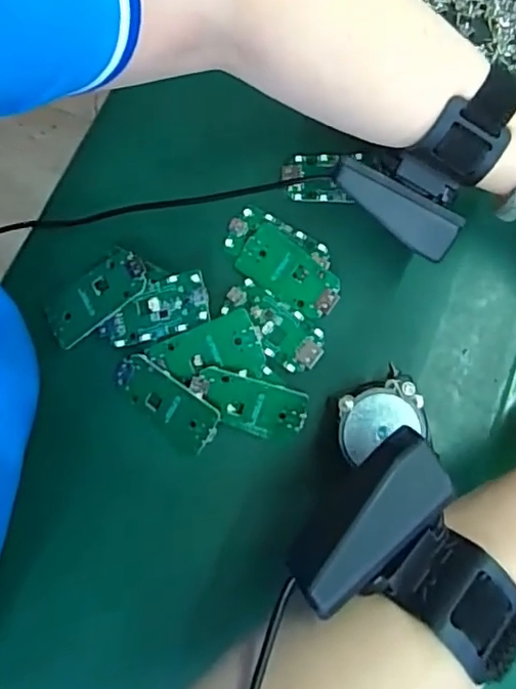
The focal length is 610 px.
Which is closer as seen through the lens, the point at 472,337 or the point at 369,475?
the point at 369,475

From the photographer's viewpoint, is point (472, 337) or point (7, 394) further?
point (472, 337)

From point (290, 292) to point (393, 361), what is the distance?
0.073 m

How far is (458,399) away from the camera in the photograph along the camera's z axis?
0.353 meters

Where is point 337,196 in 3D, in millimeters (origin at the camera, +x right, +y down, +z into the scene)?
(49, -93, 368)

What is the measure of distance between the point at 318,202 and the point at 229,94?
8.3 cm

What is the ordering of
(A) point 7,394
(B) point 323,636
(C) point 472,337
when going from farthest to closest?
1. (C) point 472,337
2. (A) point 7,394
3. (B) point 323,636

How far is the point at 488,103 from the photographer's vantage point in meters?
0.244

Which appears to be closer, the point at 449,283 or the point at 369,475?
the point at 369,475

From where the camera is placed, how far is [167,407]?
36.9cm

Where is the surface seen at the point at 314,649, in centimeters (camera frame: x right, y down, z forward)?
(2.4, 10.7, 25.5)

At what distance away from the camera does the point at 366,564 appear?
0.256 meters

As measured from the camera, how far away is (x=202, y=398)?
35.9cm

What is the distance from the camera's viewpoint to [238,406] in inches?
14.51

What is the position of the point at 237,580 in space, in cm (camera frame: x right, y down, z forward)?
(-0.6, 12.4, 38.9)

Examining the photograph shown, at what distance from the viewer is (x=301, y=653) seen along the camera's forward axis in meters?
0.255

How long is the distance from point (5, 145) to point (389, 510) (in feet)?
3.556

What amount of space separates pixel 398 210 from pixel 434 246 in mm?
26

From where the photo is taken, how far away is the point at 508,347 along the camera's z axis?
1.155ft

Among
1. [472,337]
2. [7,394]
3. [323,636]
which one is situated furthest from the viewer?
[472,337]

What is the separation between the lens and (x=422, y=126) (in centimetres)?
25.4

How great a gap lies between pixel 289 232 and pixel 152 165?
0.094 m

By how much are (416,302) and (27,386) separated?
0.208m
